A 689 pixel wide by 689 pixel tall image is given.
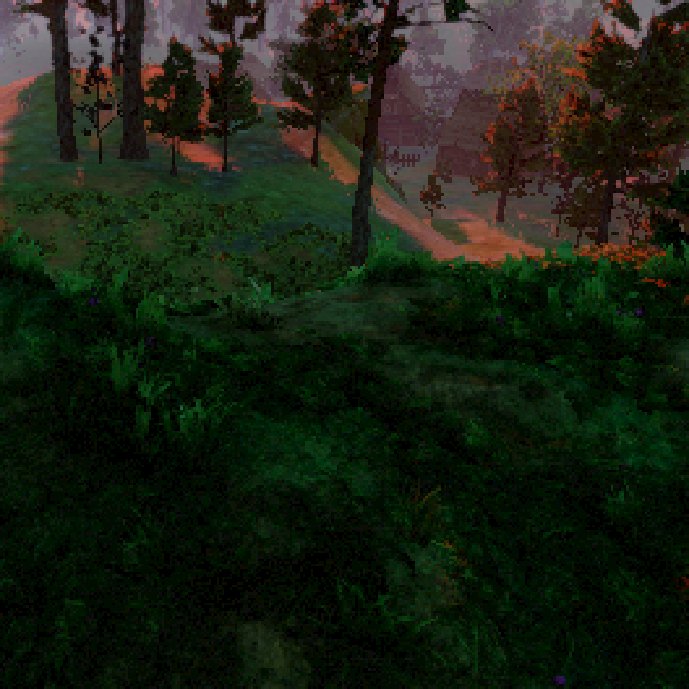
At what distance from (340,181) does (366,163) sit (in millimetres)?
17333

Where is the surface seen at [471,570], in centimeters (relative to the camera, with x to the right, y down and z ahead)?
(41, 78, 302)

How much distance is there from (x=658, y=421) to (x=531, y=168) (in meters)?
70.0

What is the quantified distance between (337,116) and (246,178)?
1637 cm

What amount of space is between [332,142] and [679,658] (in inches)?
2111

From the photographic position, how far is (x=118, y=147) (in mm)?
47828

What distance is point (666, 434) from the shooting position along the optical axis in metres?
4.80

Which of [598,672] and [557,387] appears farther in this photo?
[557,387]

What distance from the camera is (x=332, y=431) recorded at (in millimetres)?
3823

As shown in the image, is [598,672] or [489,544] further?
[489,544]

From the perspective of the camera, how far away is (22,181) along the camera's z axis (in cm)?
3799

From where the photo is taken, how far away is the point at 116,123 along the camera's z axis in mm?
51512

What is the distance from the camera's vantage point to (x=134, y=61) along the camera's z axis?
1664 inches

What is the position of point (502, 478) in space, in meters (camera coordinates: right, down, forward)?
(0.67, 0.61, 3.99)

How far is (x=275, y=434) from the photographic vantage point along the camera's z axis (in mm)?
3647

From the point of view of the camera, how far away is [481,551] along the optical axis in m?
3.35

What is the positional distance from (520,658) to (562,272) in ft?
26.1

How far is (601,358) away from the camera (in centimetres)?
649

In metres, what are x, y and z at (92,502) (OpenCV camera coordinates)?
(-0.97, 0.61, 3.08)

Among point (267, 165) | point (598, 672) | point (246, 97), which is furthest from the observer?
point (267, 165)

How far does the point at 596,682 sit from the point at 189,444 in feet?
5.29

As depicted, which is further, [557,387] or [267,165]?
[267,165]

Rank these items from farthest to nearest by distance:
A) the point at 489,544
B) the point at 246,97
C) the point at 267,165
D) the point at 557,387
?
1. the point at 267,165
2. the point at 246,97
3. the point at 557,387
4. the point at 489,544
